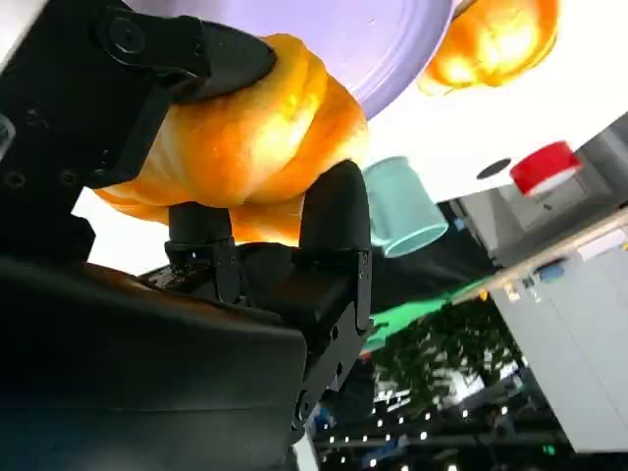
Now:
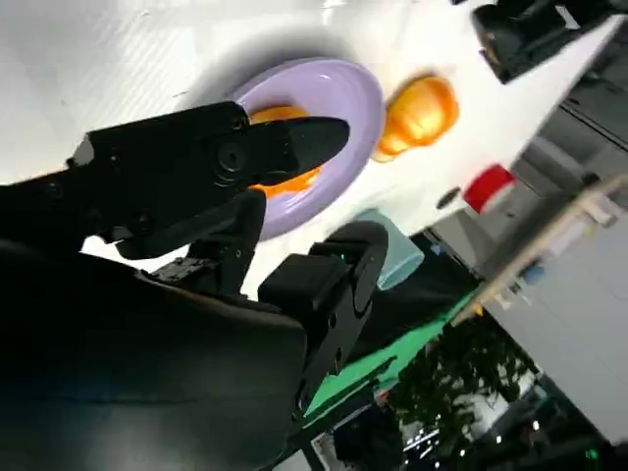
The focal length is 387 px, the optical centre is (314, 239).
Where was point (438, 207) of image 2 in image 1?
[478, 177]
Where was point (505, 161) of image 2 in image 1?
[575, 141]
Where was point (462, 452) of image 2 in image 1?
[427, 416]
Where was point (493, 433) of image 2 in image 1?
[461, 407]
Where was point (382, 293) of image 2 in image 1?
[388, 256]
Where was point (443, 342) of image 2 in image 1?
[438, 317]
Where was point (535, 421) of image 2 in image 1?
[504, 407]
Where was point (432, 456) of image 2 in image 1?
[399, 413]
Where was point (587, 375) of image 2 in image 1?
[573, 383]
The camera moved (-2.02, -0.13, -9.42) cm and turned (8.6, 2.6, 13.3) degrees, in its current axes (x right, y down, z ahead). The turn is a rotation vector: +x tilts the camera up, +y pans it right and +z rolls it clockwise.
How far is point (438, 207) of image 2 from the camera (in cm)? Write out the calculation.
In image 1: (478, 177)
Lens distortion: small
Corrected for the turn = (478, 177) rotated by (-8.6, -2.6, -13.3) degrees = (444, 203)
Shift in x = 444 - 438 = 6 px, too small to triangulate
Estimated depth ≈ 71.7 cm
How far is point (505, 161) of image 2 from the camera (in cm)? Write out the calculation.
In image 1: (575, 141)
Lens distortion: small
Corrected for the turn = (575, 141) rotated by (-8.6, -2.6, -13.3) degrees = (521, 151)
Shift in x = 521 - 505 = 16 px
Pixels from centre = 521 - 314 = 207 px
Depth = (focal length · move right - pixels from centre · move ahead) / shift = (387 · (-2.02) - 207 · (-9.42)) / 16 = (-781.74 - (-1949.94)) / 16 = 1168.2 / 16 = 73.0 cm
